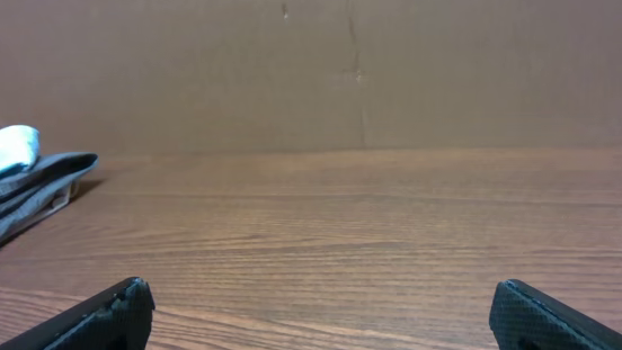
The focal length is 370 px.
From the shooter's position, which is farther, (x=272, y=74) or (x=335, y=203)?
(x=272, y=74)

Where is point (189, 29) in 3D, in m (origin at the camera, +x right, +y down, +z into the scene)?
(-0.201, -0.243, 0.606)

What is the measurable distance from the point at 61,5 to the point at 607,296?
34.15 inches

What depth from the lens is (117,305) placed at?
0.270ft

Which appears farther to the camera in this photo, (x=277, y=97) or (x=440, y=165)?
(x=277, y=97)

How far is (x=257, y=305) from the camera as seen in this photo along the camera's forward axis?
0.354 metres

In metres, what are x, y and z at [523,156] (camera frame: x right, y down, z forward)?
(0.321, -0.027, 0.540)

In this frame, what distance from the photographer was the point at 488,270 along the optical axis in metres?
0.348

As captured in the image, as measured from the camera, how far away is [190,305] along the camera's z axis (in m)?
0.365

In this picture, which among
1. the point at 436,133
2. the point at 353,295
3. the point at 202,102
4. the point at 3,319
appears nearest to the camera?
the point at 353,295

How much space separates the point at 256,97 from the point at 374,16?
242 mm

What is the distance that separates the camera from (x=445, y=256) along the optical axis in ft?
1.234

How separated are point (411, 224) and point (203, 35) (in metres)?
0.453

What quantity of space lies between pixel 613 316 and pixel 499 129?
0.340 meters

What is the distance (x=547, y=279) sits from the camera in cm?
32.8

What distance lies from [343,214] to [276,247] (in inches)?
3.82

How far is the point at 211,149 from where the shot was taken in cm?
72.2

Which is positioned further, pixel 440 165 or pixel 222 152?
pixel 222 152

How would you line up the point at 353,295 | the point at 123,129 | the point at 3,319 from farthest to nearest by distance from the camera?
the point at 123,129
the point at 3,319
the point at 353,295

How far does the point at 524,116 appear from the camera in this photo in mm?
546

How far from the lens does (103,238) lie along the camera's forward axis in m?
0.501

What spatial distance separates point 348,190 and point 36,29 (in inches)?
25.73

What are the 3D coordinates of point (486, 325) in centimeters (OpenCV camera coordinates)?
(14.4, 12.4, 29.7)
